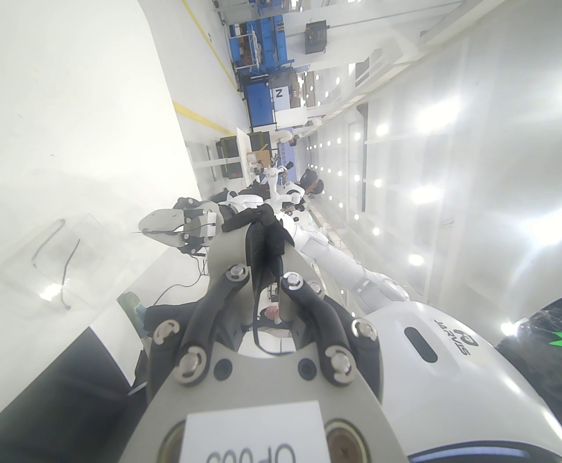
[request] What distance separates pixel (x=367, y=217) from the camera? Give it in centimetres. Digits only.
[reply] 572.0
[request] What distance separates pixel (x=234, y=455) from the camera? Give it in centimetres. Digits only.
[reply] 4.4
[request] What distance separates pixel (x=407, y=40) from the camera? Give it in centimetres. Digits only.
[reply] 398.5
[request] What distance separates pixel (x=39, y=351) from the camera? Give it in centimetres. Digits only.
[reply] 22.6
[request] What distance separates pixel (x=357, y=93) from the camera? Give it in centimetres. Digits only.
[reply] 520.6
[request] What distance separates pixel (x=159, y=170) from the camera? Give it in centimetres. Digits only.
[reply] 50.7
